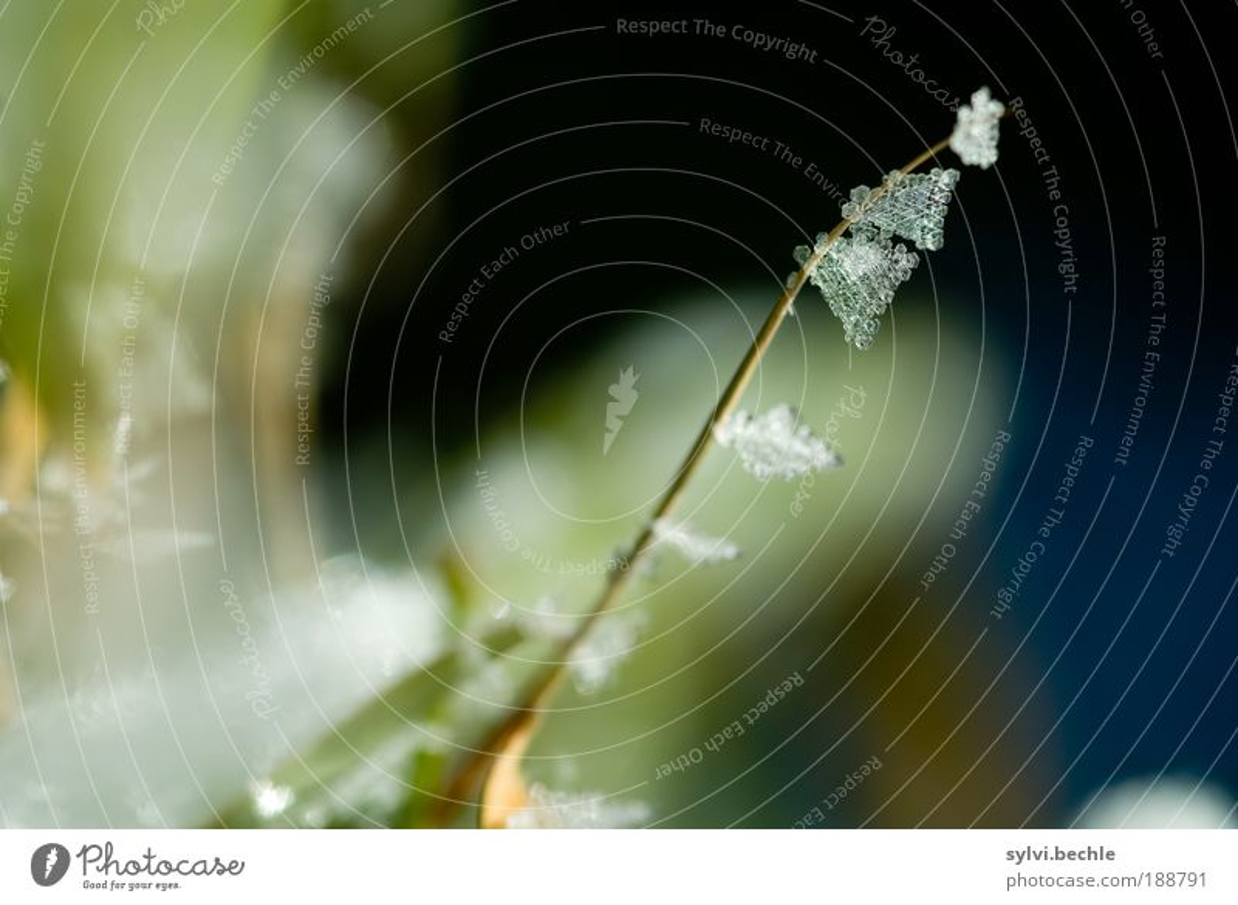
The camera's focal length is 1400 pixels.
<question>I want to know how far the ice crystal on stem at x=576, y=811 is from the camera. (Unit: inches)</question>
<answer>1.6 inches</answer>
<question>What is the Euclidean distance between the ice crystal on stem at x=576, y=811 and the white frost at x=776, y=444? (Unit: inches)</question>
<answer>0.5 inches</answer>
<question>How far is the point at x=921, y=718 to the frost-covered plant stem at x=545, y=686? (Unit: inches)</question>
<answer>0.4 inches</answer>
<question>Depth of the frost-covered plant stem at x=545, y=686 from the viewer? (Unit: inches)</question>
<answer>1.6 inches</answer>
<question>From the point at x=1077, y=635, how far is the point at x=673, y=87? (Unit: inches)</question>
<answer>0.8 inches</answer>
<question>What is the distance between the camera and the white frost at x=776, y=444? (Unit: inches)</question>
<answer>1.6 inches</answer>
